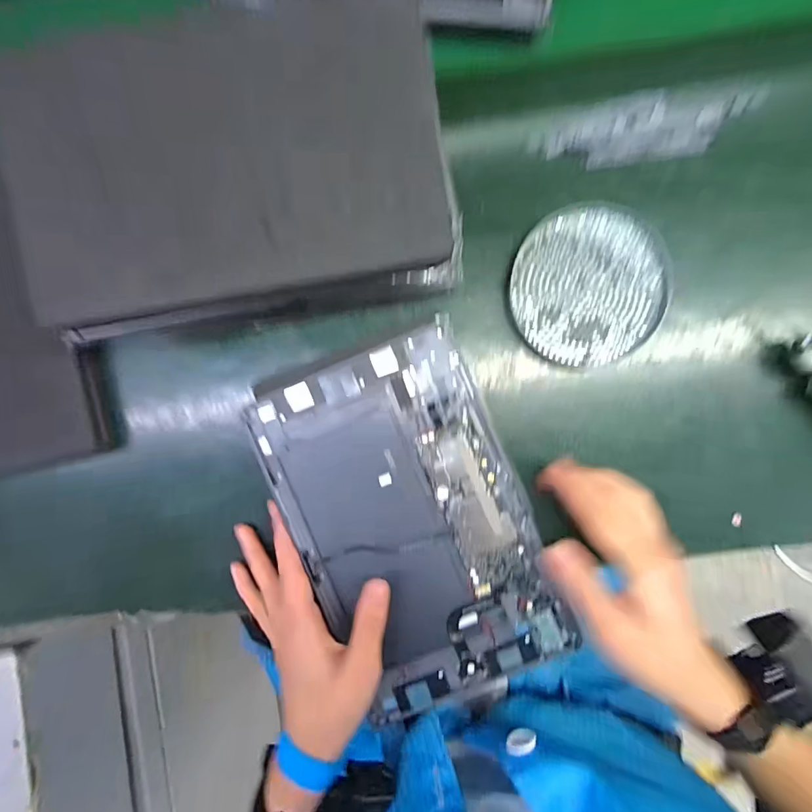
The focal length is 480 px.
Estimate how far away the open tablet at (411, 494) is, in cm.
35.6
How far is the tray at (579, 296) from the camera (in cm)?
36.0
